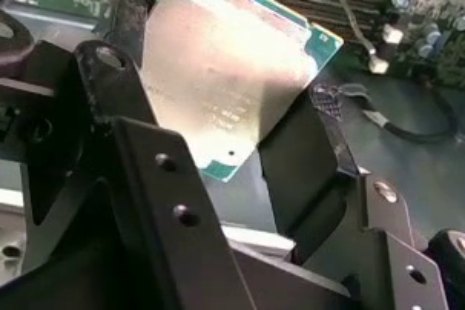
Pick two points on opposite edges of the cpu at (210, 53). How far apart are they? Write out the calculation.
True span ≈ 4.2 cm
Edges: (152, 5), (283, 115)
Apparent span = √((283 − 152)² + (115 − 5)²) = 171 px
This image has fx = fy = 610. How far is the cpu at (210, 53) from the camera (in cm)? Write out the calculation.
Depth = focal length × true span ÷ apparent span = 610 × 4.2 ÷ 171 = 15.0 cm
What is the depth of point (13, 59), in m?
0.104
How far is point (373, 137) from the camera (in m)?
0.315
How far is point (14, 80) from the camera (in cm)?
10.6
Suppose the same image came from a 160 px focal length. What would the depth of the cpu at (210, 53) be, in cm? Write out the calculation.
Depth = focal length × true span ÷ apparent span = 160 × 4.2 ÷ 171 = 3.9 cm
